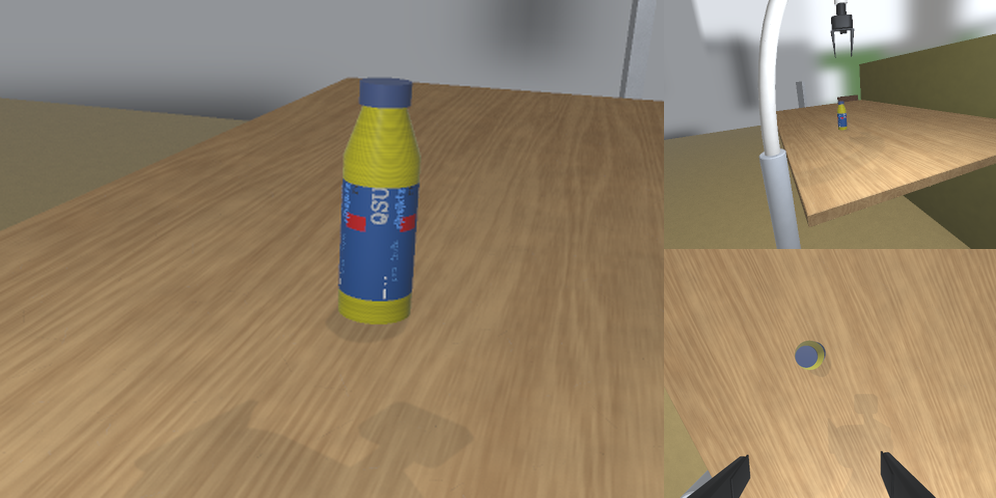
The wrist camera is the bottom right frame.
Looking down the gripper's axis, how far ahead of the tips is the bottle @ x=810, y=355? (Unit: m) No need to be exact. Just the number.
0.20
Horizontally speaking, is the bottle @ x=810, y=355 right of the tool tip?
no
